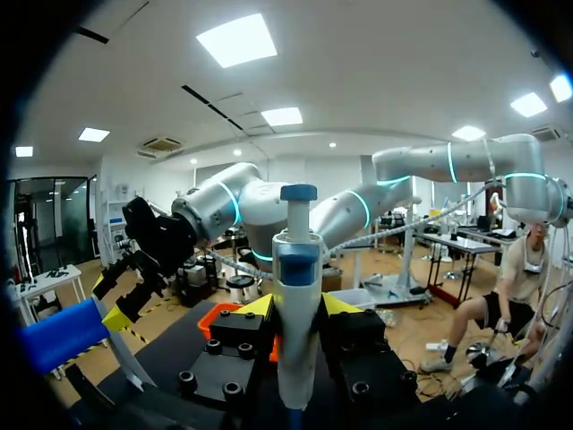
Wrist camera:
> Can you tell me which is farther away, the spot at column 228, row 255 or the spot at column 423, row 304?
the spot at column 228, row 255
> Is the spot at column 171, row 151 or the spot at column 235, row 294 the nearer one?
the spot at column 235, row 294
> Need the camera-distance difference: the spot at column 389, row 91 minus the spot at column 364, row 67. Give it in feet.
1.3 feet
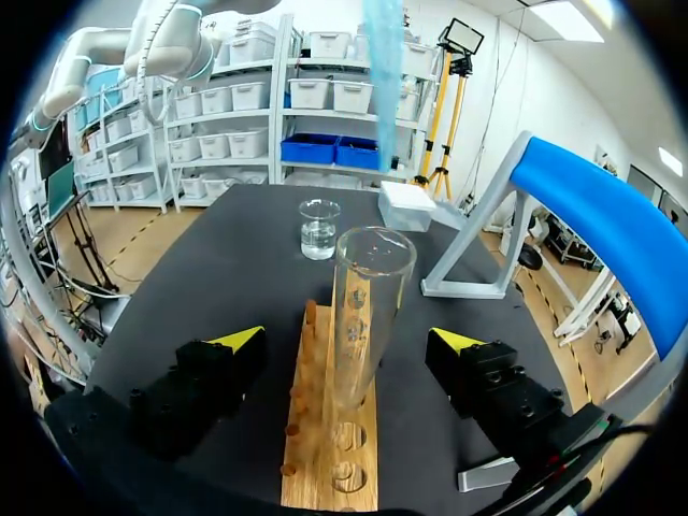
> Can you tell me which is farther away, the white box at column 406, row 204 or the spot at column 344, row 186?
the spot at column 344, row 186
> Is the spot at column 466, row 237 or the spot at column 391, row 178 the nearer one?
the spot at column 466, row 237
> Need the camera-distance difference: the spot at column 305, row 101 minus the spot at column 476, row 271. Give it in feet.
3.2 feet
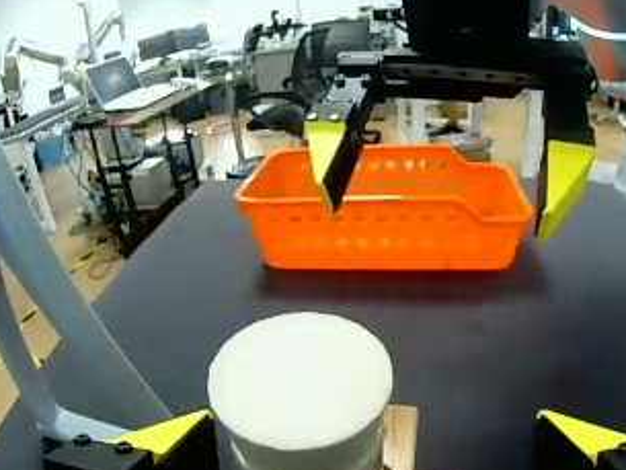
> Can you tell me which is farther away, the spot at column 323, row 280 or the spot at column 622, row 144?
the spot at column 622, row 144
> Is the spot at column 89, row 9 or the spot at column 187, row 329 the nearer one?
the spot at column 187, row 329
